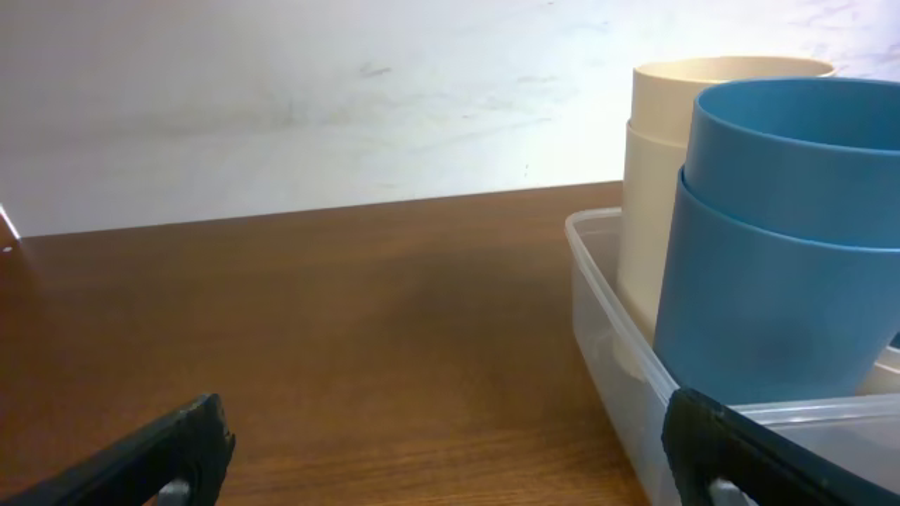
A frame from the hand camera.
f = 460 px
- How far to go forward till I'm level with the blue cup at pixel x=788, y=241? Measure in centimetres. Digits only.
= 6.2
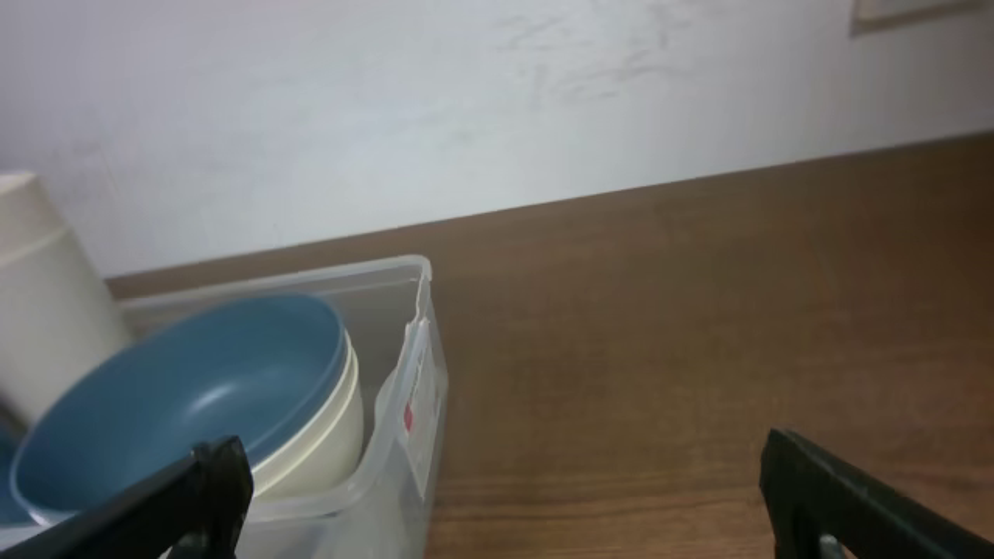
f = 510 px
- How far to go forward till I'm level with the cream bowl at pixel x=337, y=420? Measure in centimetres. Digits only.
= 13.5
